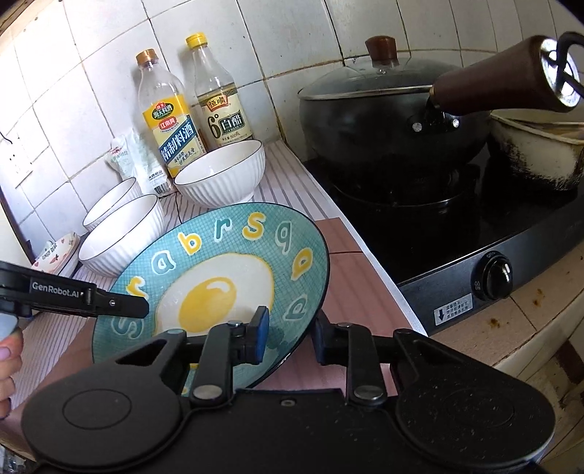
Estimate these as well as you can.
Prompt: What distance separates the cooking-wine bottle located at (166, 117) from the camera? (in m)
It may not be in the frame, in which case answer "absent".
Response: 0.359

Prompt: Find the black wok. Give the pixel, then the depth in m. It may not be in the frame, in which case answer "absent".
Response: (387, 128), 0.228 m

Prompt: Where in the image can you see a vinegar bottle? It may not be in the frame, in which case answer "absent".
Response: (219, 98)

